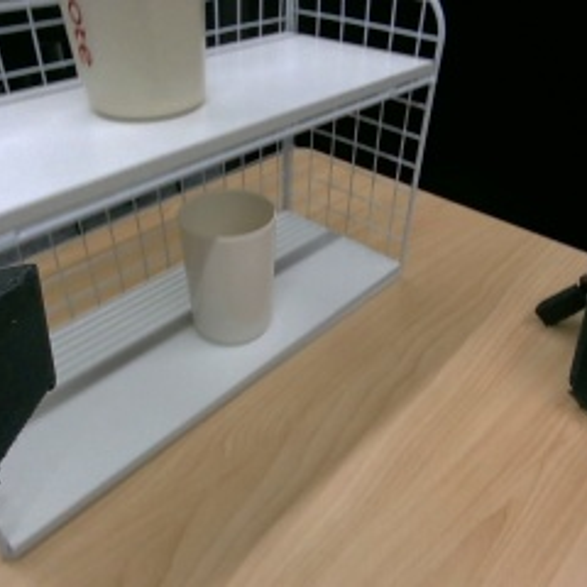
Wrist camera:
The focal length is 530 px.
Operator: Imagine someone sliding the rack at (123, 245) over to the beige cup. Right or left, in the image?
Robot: right
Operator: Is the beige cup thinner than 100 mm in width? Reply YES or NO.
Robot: YES
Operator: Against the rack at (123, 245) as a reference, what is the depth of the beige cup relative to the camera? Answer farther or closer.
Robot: closer
